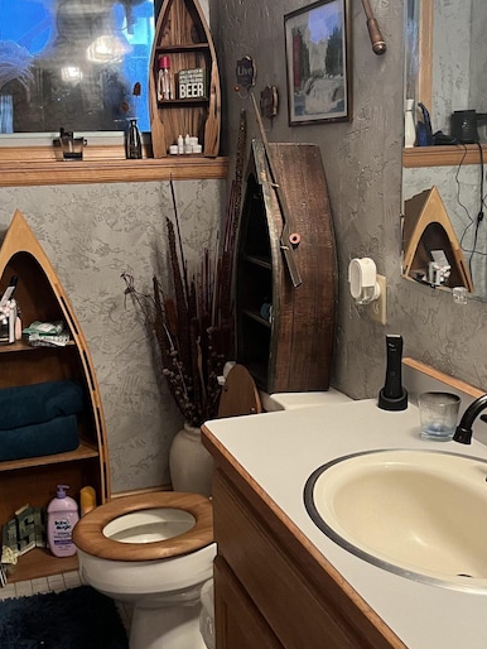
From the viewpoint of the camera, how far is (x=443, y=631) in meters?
0.96

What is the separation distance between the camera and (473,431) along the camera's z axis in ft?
5.24

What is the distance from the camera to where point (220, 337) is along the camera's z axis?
9.20 feet

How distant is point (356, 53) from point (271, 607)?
1293 mm

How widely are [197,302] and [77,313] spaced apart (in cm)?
44

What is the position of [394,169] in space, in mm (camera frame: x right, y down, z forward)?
(346, -355, 1825)

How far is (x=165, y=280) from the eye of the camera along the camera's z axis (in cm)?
296

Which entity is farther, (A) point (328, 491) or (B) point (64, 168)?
(B) point (64, 168)

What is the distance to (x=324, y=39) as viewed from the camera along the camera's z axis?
206cm

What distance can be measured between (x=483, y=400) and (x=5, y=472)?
1992 mm

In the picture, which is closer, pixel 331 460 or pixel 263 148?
pixel 331 460

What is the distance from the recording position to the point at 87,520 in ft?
7.44

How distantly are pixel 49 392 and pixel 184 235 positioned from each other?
2.47 ft

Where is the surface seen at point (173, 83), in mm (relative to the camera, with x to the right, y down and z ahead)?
(-252, -866, 2842)

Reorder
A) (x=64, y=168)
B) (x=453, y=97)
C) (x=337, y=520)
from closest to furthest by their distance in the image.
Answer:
(x=337, y=520) → (x=453, y=97) → (x=64, y=168)

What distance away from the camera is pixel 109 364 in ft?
9.67

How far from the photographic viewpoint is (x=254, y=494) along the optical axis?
1369mm

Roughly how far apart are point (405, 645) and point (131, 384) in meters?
2.15

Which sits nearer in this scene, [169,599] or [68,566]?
[169,599]

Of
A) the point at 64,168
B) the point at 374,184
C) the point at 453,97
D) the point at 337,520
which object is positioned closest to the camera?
the point at 337,520

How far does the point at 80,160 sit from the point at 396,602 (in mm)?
2106

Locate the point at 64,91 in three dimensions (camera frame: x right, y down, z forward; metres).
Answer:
(-0.64, -0.83, 2.82)

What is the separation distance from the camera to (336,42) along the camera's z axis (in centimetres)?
201
